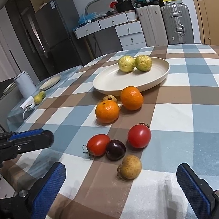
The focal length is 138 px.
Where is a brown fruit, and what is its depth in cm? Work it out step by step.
Position in the image: (130, 166)
Edge pixels: (121, 163), (139, 174)
Span in the image = √((139 - 121)² + (174 - 163)²) = 21 px
True span ≈ 2.3 cm
Depth = focal length × true span / span in the image = 138 × 2.3 / 21 = 15.1 cm
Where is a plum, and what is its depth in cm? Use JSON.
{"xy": [116, 149], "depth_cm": 17.1}
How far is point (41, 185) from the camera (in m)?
0.07
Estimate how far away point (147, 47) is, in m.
0.57
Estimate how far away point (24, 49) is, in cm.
209.2
